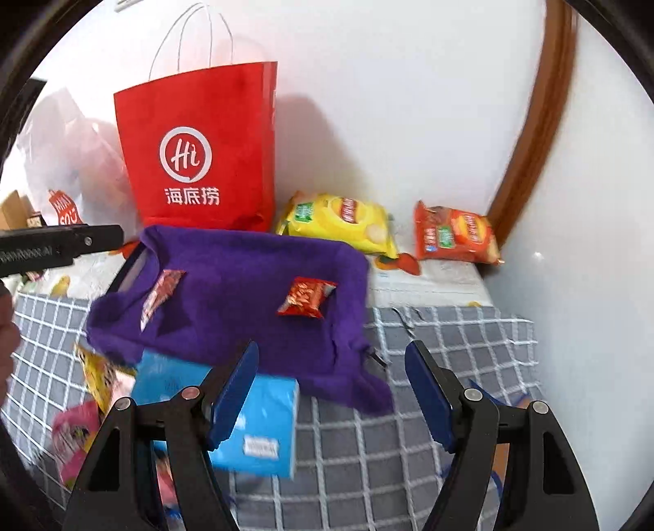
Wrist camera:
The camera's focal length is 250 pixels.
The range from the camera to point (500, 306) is 482 mm.
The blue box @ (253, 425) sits 164 mm from the camera.
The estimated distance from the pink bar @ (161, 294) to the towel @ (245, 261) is 133 mm.
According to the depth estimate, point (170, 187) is 297 mm from the camera.
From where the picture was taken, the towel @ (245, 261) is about 352 mm away.
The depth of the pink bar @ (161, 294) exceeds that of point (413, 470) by 72 mm.
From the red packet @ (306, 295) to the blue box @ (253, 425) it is 167 mm.
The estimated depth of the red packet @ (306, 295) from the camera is 300 mm.
